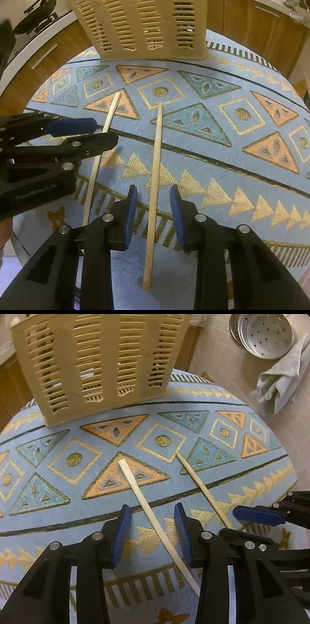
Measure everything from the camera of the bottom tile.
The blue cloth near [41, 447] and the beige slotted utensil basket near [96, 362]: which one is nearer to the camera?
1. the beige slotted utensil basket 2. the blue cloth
1
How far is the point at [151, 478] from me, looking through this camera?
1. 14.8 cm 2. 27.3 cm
1
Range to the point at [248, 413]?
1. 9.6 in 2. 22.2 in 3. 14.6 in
1
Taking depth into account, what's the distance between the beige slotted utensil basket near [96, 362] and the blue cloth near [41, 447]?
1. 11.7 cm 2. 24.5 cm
1
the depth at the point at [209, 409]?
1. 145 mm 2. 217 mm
2
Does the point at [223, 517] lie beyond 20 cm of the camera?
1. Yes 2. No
2
